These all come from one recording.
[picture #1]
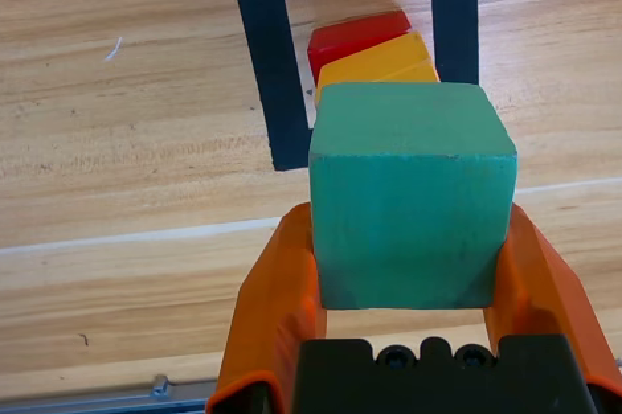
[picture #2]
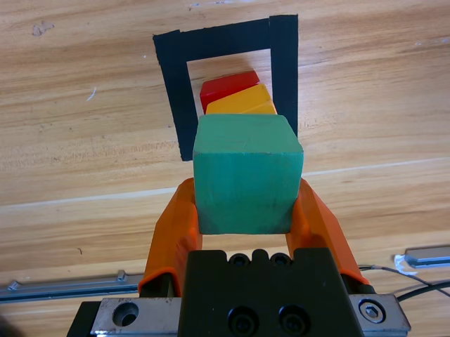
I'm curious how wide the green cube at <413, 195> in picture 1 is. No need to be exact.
39 mm.
